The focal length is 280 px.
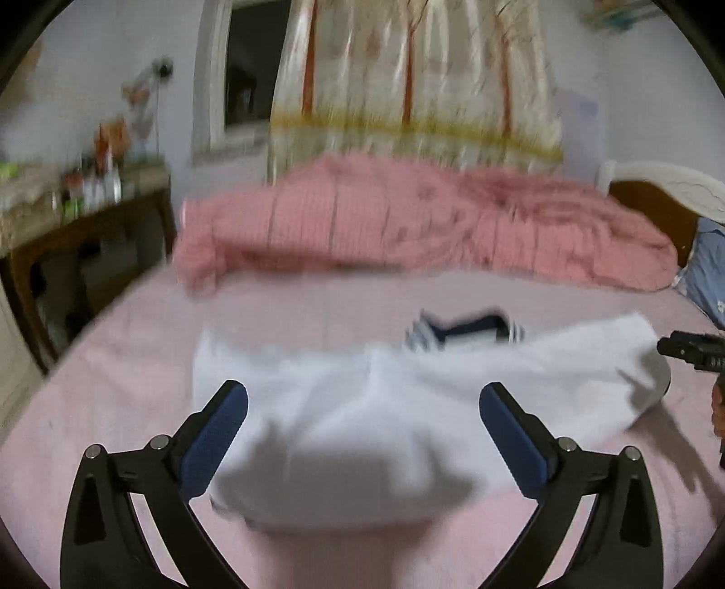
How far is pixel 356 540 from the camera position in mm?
149

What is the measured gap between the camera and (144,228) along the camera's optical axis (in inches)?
40.85

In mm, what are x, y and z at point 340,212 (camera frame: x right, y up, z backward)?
(-36, 168, -498)

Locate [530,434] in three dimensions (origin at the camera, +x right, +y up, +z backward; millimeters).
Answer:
(54, -41, -68)

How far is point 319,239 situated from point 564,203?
2.432 ft

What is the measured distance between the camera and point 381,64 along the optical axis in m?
0.852

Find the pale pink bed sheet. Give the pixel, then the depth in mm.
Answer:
[149, 363], 309 mm

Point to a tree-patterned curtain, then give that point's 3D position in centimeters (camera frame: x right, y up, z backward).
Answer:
(407,77), at (20.4, 95.6, -88.2)

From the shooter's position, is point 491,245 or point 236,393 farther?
point 491,245

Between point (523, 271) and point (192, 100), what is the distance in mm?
1501

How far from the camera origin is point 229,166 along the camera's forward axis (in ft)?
3.452

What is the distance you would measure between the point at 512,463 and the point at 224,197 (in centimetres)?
60.2

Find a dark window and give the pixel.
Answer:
(246, 68)

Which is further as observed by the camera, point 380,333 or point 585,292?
point 585,292

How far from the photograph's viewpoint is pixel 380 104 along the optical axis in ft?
3.094

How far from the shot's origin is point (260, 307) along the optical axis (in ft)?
1.490

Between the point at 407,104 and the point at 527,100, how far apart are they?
0.590 meters

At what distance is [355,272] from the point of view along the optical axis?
1.915 ft

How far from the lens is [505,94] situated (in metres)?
0.862

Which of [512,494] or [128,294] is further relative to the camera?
[128,294]
